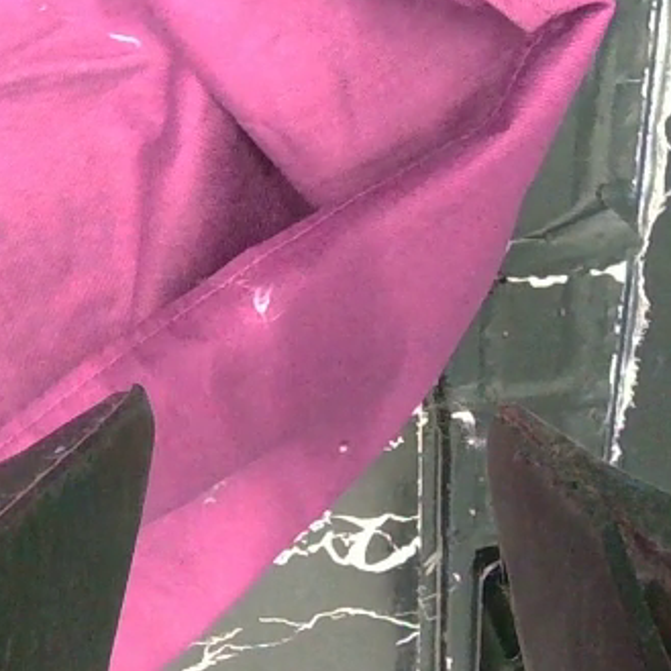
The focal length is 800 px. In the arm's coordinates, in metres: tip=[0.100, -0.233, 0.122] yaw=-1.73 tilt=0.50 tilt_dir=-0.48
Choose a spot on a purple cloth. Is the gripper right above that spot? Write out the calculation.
Purple cloth: at (78, 109)
Where the gripper would land: (262, 239)
Offset right in the picture ≈ -0.050 m
Offset up in the picture ≈ 0.041 m
Picture right, in the arm's axes = (cos(yaw), sin(yaw)) = (cos(-1.73), sin(-1.73)) = (-0.159, -0.987)
Picture up, in the arm's axes = (-sin(yaw), cos(yaw)) = (0.987, -0.159)
Move = offset right × picture right + offset up × picture up = -0.050 × (-0.159, -0.987) + 0.041 × (0.987, -0.159) = (0.048, 0.043) m
Target = tip + move = (0.100, -0.233) + (0.048, 0.043) = (0.148, -0.190) m
Length of the move = √(0.048² + 0.043²) = 0.064 m
Lined up (within 0.02 m)? 0.064 ≥ 0.02, so no
